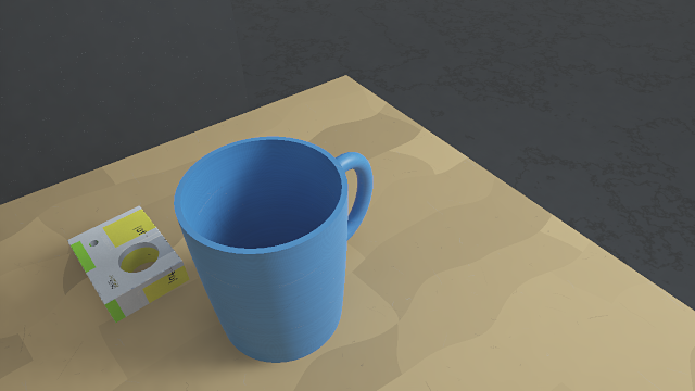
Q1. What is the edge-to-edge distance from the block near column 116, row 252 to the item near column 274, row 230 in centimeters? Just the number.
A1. 2.8

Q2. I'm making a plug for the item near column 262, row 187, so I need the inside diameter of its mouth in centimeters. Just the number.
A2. 7.7

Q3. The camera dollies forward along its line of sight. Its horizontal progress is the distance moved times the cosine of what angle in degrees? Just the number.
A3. 43

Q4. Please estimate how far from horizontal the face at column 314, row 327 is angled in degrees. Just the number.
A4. 87

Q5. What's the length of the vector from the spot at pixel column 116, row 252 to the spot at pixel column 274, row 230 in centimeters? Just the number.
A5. 10.3

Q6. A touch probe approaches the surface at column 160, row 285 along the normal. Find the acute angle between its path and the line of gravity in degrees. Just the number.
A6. 90

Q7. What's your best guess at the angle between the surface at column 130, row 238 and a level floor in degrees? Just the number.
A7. 1

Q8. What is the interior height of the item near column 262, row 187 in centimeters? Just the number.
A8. 10.0

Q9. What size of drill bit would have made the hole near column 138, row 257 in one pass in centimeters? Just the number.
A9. 2.5

